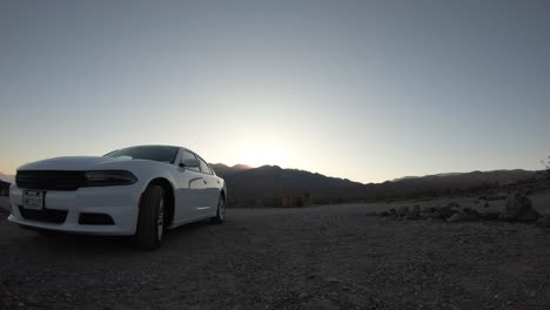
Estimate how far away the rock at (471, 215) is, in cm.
671.9
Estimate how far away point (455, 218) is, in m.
6.607
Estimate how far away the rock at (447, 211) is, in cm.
709.8
